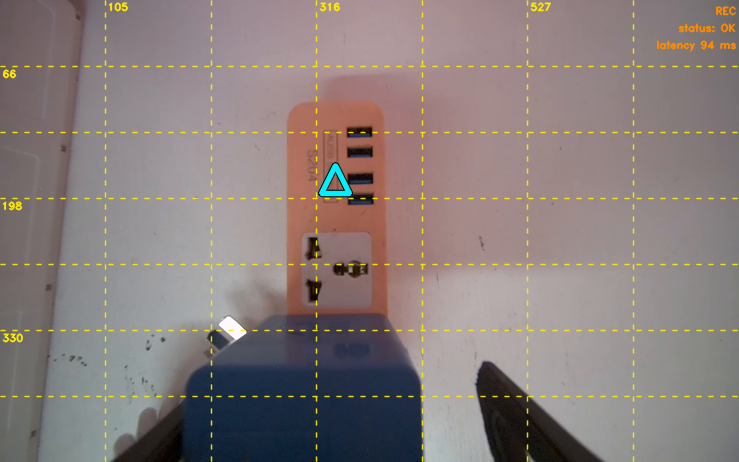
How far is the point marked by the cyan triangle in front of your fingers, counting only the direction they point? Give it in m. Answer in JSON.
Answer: {"result_m": 0.053}
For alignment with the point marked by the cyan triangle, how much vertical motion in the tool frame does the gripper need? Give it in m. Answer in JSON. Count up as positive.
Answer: {"up_m": 0.054}
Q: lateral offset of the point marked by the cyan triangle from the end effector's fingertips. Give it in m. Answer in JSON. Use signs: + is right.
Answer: {"right_m": -0.011}
